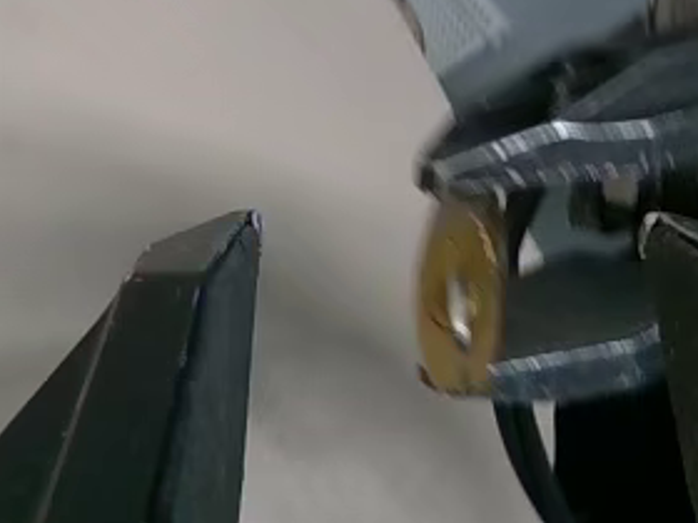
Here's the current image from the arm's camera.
Along the viewing direction, how far away is the spot at pixel (631, 197)?
=> Estimated at 175 millimeters.
The spot at pixel (609, 145) is how far from the camera?
=> 135 millimeters.
what depth is the spot at pixel (78, 461) at
=> Close to 67 millimeters.
